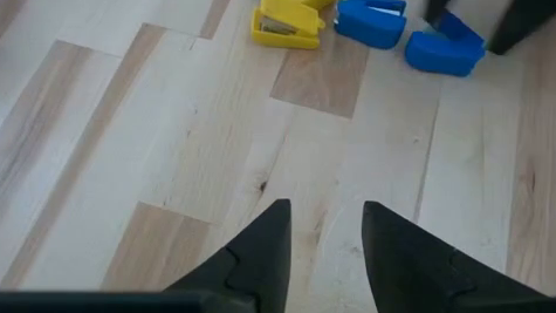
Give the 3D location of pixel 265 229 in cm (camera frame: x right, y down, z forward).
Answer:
(-0.3, 1.6, 8.5)

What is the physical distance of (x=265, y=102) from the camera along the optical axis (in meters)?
0.208

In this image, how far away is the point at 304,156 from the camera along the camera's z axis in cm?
19.7

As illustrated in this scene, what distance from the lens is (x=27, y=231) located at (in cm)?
18.6

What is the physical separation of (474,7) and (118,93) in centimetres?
21.7

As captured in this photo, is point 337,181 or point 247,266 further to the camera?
point 337,181

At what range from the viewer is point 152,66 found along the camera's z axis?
0.217 metres

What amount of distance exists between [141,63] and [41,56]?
58 mm

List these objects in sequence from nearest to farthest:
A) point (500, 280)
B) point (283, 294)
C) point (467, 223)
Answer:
point (500, 280), point (283, 294), point (467, 223)

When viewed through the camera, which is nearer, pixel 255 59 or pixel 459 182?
pixel 459 182

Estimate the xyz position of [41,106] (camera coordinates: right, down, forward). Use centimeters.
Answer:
(-12.8, -2.7, 21.0)

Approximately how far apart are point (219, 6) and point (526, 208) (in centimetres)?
20.3

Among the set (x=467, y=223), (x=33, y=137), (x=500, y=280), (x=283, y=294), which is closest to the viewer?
(x=500, y=280)

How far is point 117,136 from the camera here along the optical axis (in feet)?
0.664

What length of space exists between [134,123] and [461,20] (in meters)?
0.200

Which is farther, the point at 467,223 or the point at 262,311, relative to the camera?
the point at 467,223

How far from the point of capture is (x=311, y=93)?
0.210 m

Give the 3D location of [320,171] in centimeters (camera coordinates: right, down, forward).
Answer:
(2.2, 0.8, 19.4)

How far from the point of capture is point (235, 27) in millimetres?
226

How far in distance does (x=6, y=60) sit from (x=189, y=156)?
0.406 ft

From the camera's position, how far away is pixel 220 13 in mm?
230

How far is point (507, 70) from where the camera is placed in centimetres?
21.2
